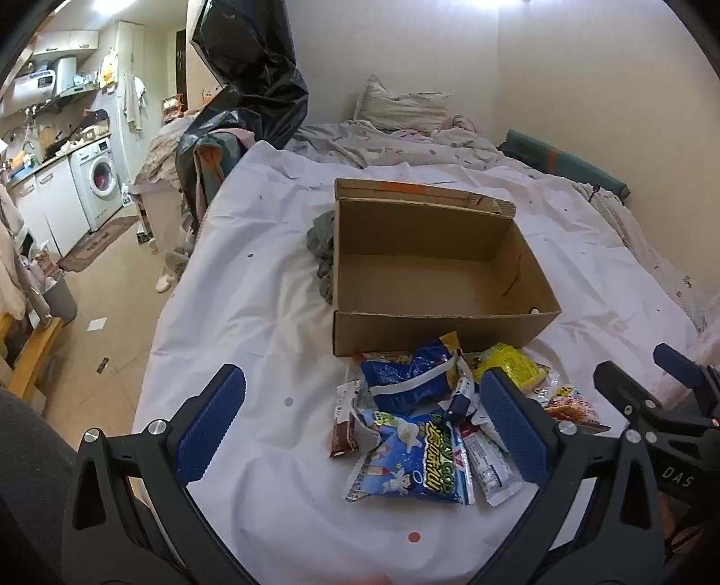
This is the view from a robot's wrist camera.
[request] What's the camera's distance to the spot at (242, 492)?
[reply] Close to 18.5 centimetres.
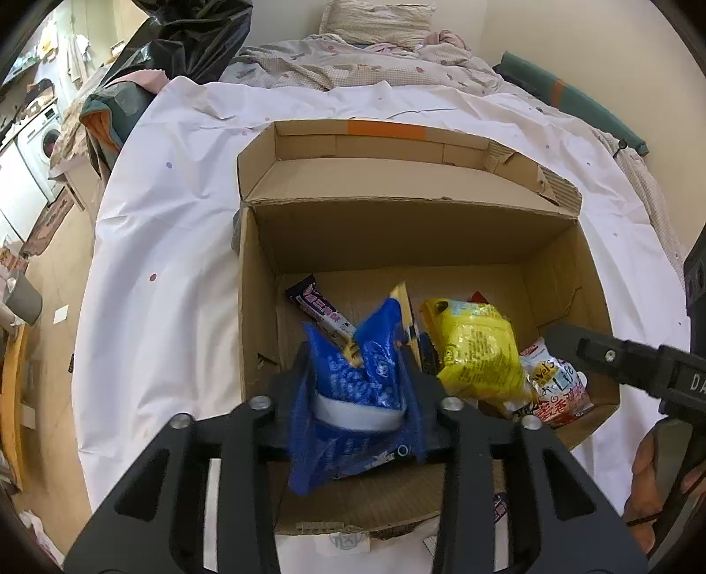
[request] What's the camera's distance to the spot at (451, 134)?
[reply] Close to 29.9 centimetres.
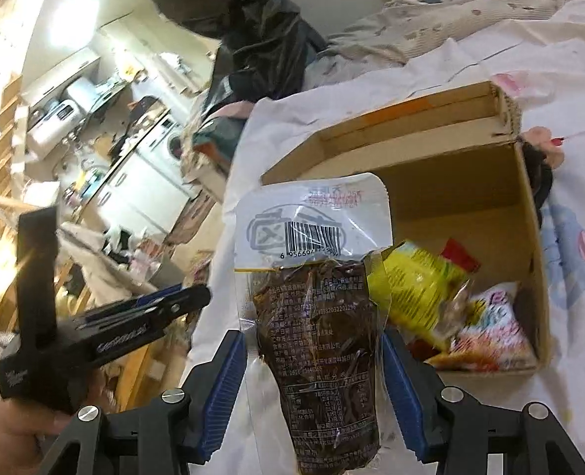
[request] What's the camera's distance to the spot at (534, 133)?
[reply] Close to 31.0 centimetres.
